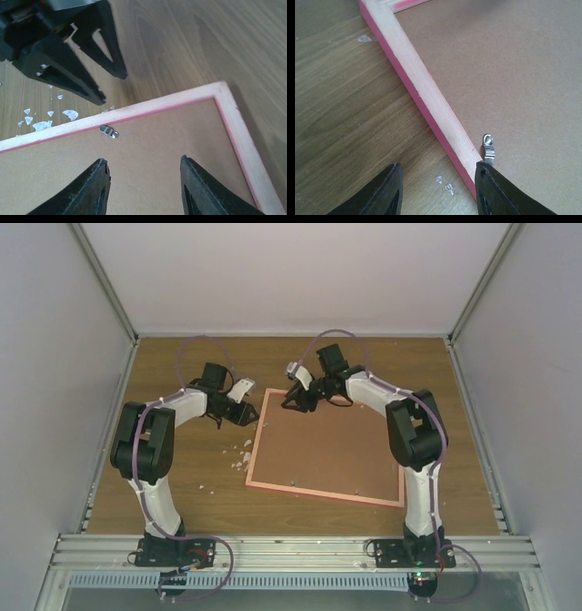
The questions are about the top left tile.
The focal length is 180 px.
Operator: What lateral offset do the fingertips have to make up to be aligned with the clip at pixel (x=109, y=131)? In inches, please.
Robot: left 1.6 in
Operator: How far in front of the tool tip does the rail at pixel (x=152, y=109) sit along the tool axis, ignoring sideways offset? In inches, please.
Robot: 4.0 in
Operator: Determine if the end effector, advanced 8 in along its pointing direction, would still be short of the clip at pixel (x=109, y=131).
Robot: no
